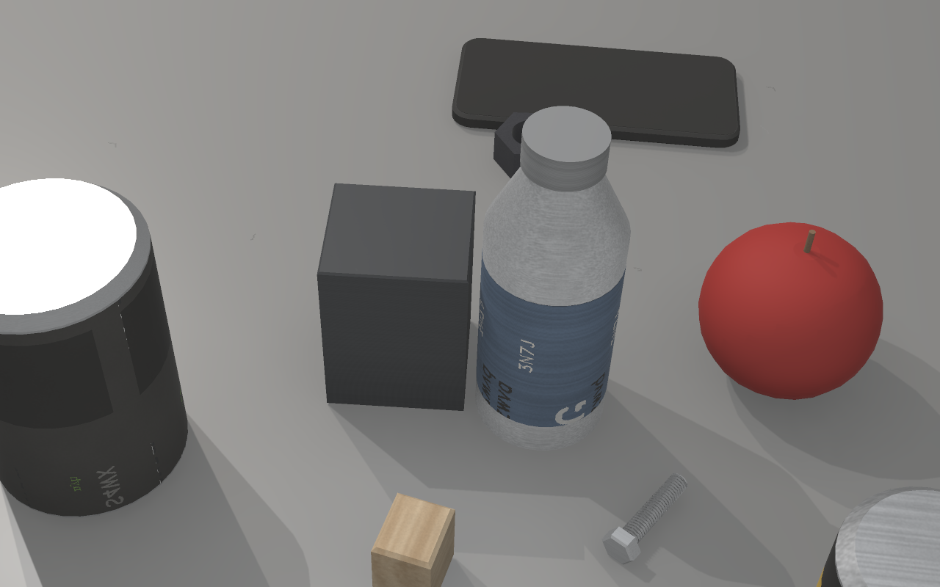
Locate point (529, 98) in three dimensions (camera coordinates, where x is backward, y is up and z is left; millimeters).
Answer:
(-668, 99, -31)

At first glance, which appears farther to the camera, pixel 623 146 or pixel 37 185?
pixel 623 146

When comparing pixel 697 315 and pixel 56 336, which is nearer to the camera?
pixel 56 336

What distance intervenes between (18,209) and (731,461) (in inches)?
11.19

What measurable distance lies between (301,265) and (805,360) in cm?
22.6

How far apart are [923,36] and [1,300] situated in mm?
530

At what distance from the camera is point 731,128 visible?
655mm

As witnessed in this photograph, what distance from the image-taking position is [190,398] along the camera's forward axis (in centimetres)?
53.5

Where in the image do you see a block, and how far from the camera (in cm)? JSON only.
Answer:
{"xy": [413, 544], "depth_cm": 45.1}

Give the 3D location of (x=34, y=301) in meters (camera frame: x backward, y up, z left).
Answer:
(-0.419, -0.002, 0.139)

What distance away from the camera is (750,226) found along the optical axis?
617mm

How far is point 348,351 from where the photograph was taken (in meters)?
0.51

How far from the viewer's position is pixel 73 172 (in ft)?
2.07

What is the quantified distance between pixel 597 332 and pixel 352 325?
9.4 cm

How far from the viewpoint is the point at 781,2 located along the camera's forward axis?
0.75 meters

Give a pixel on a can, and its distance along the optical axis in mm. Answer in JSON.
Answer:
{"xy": [83, 352], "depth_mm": 429}

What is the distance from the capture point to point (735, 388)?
546mm

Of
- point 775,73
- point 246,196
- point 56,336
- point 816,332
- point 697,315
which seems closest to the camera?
point 56,336

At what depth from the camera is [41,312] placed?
41.6 cm
